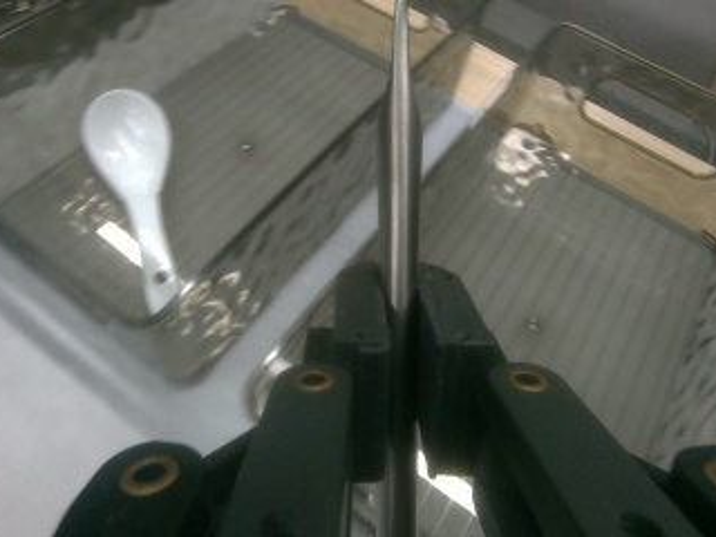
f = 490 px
Input: For this image, determine the depth of the point at <424, 321>.
A) 8.1 cm
B) 28.1 cm
C) 15.1 cm
D) 4.3 cm
Output: A
Input: What distance is the point at <560, 99> from the camera at?
A) 105.9 cm
B) 29.3 cm
C) 15.4 cm
D) 55.7 cm
Output: B
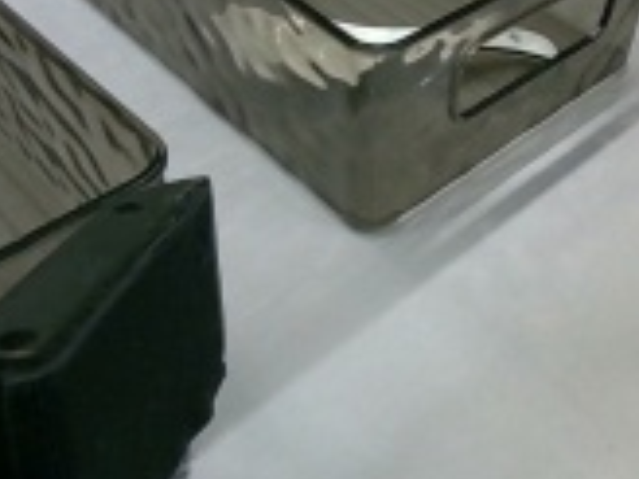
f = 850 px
Input: For this image, determine the depth of the point at <356, 157>.
A) 17.3 cm
B) 25.7 cm
Output: B
Input: What distance is the point at <266, 239> from the camera at?
A) 28.1 cm
B) 60.1 cm
Output: A
